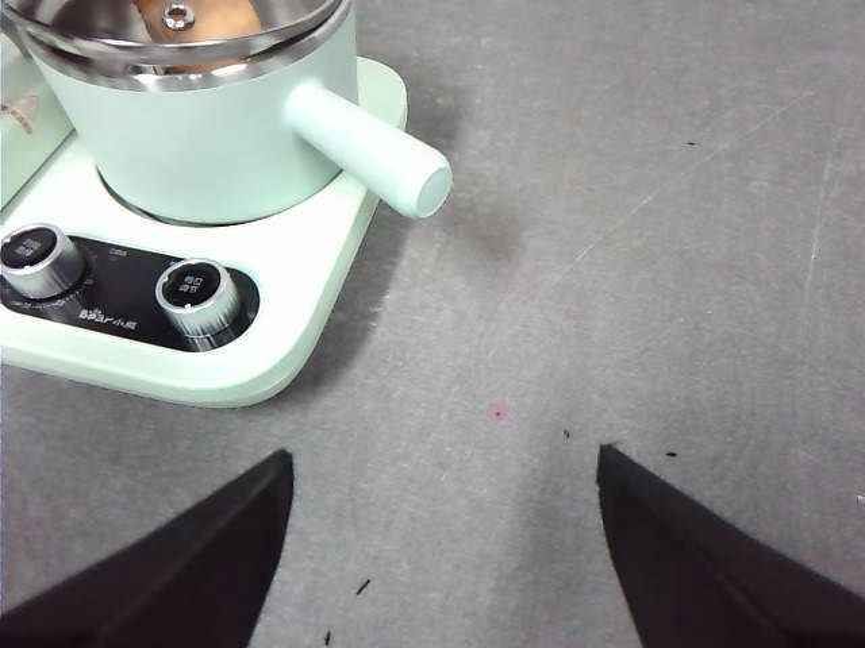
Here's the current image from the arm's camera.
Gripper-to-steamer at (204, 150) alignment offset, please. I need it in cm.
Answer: Go 11.2 centimetres left and 4.3 centimetres up.
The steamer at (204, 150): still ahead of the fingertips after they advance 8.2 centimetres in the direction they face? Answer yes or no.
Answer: Yes
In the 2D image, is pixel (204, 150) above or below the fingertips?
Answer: Pixel (204, 150) appears above the fingertips in the 2D image.
